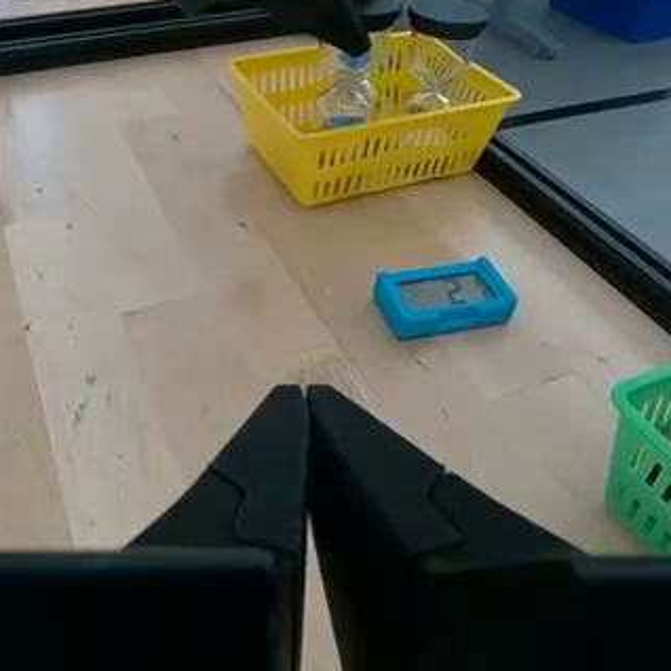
the blue digital timer tip-to-tip length:
7 cm
distant one of the yellow basket, the blue digital timer:
the yellow basket
d(the yellow basket at column 342, row 163, the blue digital timer at column 446, row 298):
11 cm
